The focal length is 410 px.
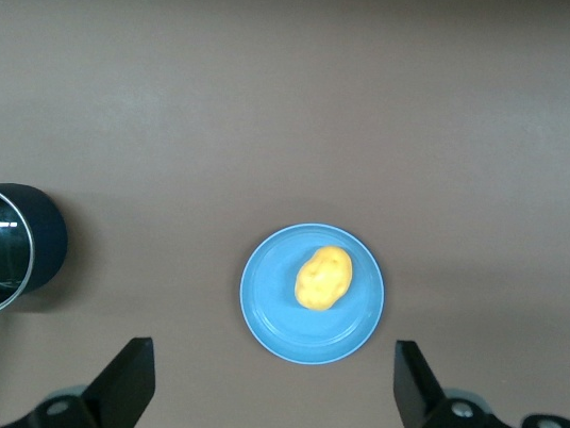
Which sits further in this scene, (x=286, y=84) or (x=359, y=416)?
(x=359, y=416)

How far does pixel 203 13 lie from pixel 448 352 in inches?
23.50

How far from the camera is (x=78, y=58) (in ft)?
1.921

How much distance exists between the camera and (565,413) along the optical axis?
1.938ft

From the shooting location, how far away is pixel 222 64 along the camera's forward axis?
0.573 m

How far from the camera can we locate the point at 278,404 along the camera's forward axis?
0.618 m

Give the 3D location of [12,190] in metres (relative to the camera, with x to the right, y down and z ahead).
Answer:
(-0.358, -0.032, 0.554)

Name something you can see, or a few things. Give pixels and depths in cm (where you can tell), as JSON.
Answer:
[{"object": "pot", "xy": [27, 241]}, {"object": "potato", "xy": [324, 277], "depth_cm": 54.3}, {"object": "plate", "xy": [282, 326], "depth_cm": 59.7}]

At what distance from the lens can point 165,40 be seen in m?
0.575

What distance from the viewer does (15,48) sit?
59.0cm

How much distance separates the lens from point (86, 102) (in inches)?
23.27

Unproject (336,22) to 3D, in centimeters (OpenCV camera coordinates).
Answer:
(7.2, -26.5, 55.7)

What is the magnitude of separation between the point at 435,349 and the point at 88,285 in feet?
1.690

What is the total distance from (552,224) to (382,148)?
26.7cm

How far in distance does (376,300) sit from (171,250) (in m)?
0.301

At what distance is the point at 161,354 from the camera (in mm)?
622

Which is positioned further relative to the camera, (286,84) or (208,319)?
(208,319)
